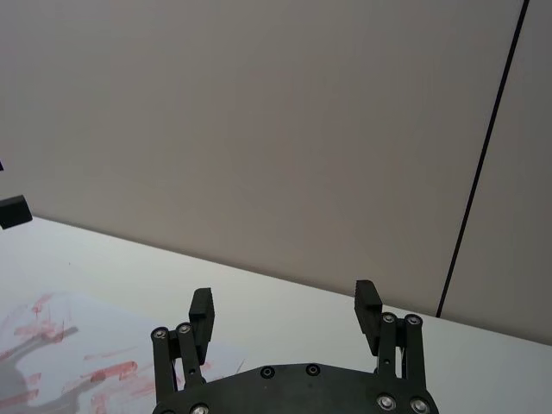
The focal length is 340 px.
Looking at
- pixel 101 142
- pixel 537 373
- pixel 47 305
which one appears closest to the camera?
pixel 537 373

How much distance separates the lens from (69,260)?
0.502 metres

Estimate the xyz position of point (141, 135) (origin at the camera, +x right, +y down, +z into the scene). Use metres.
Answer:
(-0.205, -0.107, 0.506)

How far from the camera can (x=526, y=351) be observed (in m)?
0.382

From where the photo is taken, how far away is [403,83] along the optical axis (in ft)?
1.258

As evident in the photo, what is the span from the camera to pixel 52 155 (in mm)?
570

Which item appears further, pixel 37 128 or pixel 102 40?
pixel 37 128

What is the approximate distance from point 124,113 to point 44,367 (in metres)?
0.344

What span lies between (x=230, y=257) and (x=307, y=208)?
0.149 metres

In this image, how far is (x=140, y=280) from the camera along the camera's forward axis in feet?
1.531

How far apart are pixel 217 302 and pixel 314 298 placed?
126 millimetres

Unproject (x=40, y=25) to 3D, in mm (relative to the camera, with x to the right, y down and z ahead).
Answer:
(-352, -271, 500)

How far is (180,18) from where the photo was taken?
1.429 ft

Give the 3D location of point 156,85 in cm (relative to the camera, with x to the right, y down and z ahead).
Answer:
(-17.0, -17.1, 47.3)

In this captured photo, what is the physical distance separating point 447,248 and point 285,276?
0.223 metres

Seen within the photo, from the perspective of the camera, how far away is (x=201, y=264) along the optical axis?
51.0cm

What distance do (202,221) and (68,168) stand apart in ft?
0.848

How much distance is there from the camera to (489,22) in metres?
0.343

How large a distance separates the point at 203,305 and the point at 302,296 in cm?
30.3

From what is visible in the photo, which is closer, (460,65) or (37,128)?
(460,65)

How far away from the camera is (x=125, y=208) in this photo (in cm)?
55.6

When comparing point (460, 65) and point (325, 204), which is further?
point (325, 204)

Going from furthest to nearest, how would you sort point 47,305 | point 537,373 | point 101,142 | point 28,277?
point 101,142 > point 28,277 > point 47,305 > point 537,373
